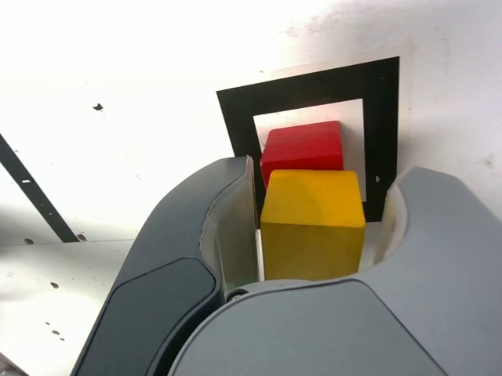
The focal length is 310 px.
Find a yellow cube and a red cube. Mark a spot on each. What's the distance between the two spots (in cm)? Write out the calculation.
Yellow cube: at (313, 222), depth ≈ 11.6 cm
Red cube: at (302, 150), depth ≈ 15.4 cm
Offset across the image ≈ 3.3 cm
Depth offset = 15.4 - 11.6 = 3.8 cm
Distance = √(offset across the image² + depth offset²) = √(3.3² + 3.8²) = 5.0 cm
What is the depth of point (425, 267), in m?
0.062
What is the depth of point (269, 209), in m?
0.126
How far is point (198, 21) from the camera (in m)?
0.157
